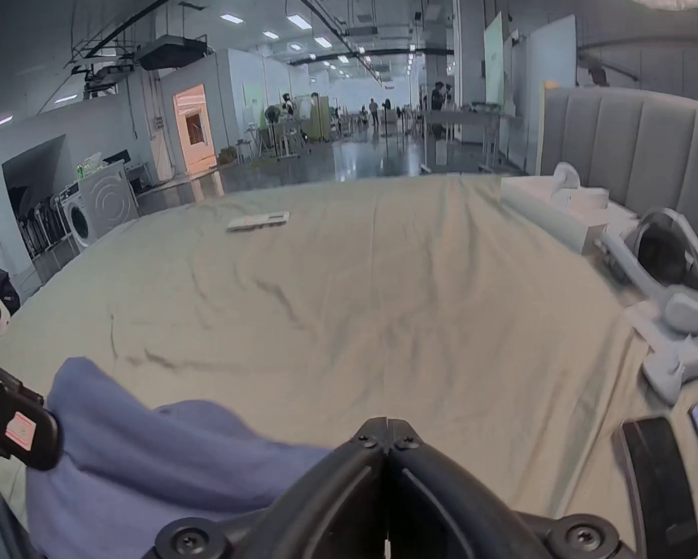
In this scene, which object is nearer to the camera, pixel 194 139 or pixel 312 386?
pixel 312 386

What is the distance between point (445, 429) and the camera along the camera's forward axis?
21.1 centimetres

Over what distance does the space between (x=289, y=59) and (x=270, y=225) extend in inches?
281.81

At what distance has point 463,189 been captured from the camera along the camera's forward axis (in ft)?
2.518

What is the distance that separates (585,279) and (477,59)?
19.674 feet

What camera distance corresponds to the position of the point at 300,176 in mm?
3874

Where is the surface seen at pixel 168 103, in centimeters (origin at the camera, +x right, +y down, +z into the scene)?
(-477.5, -456.9, 562.1)

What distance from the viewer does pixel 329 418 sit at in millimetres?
237

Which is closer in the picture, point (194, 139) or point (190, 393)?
point (190, 393)

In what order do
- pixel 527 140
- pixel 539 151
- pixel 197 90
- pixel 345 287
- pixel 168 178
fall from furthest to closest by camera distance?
pixel 168 178 > pixel 197 90 > pixel 527 140 > pixel 539 151 > pixel 345 287

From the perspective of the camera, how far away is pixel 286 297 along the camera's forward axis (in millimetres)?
402

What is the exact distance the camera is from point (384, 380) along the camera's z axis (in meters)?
0.265

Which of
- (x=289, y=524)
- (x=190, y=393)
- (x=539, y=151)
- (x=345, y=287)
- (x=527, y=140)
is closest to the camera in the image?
(x=289, y=524)

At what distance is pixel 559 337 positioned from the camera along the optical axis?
0.267m

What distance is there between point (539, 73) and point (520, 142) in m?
1.045

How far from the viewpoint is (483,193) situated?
718mm

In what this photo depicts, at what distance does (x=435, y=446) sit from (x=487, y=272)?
0.924 feet

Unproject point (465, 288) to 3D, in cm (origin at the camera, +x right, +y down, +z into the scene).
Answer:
(15.9, 1.0, 36.9)

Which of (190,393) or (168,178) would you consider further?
(168,178)

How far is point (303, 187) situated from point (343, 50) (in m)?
6.654

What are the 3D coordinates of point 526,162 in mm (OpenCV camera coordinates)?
(2123, -1500, 2892)

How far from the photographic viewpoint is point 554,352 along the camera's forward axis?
0.250 metres

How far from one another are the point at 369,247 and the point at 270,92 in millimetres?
7271
